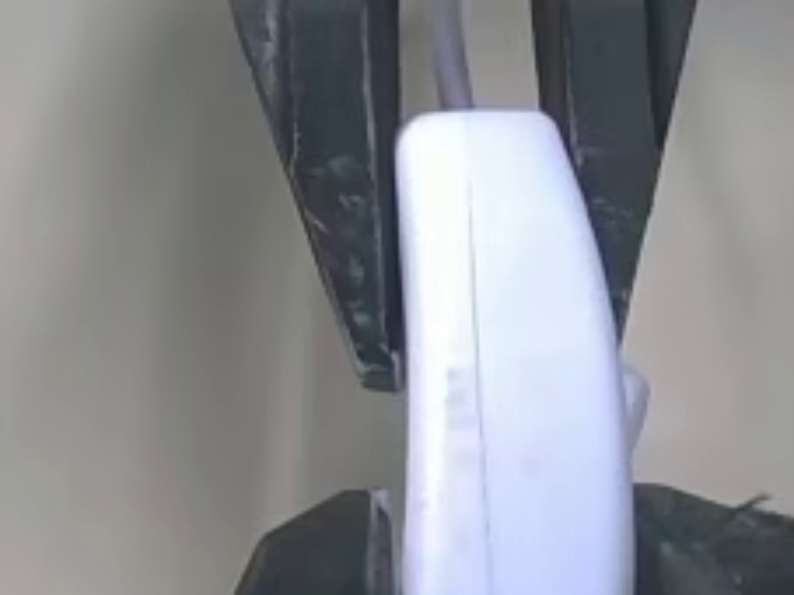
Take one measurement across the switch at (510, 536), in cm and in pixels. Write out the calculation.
Real size ~ 1.4 cm
Edge pixels: (399, 537), (629, 535)
Apparent size = sqrt((629 - 399)**2 + (537 - 535)**2) = 230 px
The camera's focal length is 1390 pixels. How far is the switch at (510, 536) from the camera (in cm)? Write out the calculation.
Depth = focal length * real size / apparent size = 1390 * 1.4 / 230 = 8.5 cm
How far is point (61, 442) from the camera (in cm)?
22.1
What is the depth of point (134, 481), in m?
0.22
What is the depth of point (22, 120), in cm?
27.5
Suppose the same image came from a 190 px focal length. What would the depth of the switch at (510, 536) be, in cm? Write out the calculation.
Depth = focal length * real size / apparent size = 190 * 1.4 / 230 = 1.2 cm
